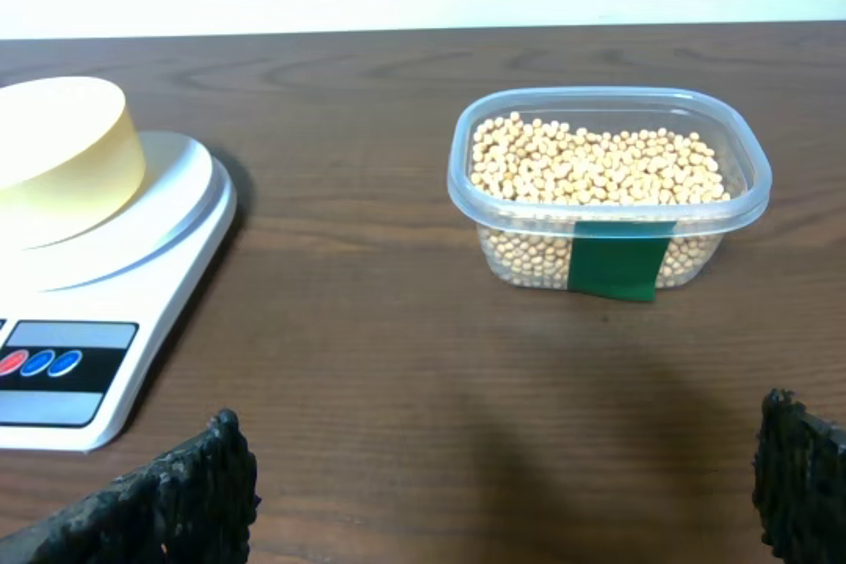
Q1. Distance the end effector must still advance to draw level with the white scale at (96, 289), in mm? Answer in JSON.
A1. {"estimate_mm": 173}

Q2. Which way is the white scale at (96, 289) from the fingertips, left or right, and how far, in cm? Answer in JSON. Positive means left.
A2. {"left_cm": 21.7}

